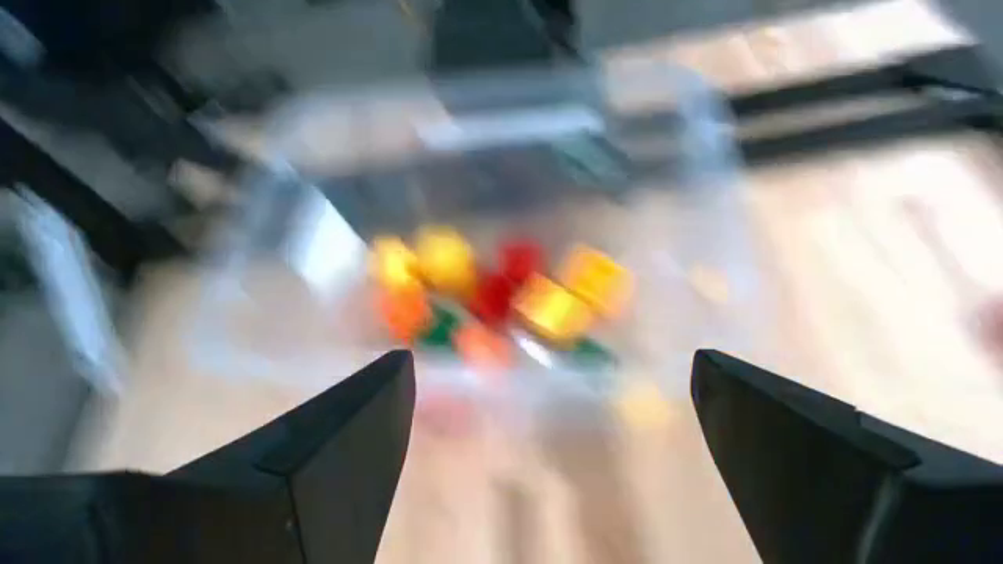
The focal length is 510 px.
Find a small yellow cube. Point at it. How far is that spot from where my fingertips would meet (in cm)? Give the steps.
Where the fingertips would meet: at (560, 369), depth ≈ 10.9 cm
Small yellow cube: at (593, 276), depth ≈ 36.6 cm
Ahead = object depth - fingertip depth = 36.6 - 10.9 = 25.7 cm
Right of the fingertips ≈ 4.9 cm
Down from the fingertips ≈ -2.3 cm
Distance = √(ahead² + right² + down²) = √(25.7² + 4.9² + (-2.3)²) = 26.3 cm
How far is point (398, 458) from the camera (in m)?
0.096
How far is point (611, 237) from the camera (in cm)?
40.4
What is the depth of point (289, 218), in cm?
29.1
